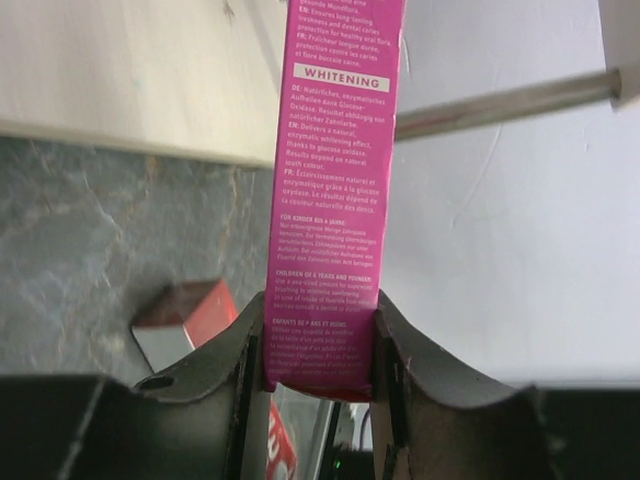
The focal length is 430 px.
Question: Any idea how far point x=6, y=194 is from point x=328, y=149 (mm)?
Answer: Around 183 mm.

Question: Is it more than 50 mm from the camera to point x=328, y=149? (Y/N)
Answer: Y.

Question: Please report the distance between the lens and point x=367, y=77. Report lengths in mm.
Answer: Around 116 mm.

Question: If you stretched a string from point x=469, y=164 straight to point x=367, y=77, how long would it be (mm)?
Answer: Around 513 mm.

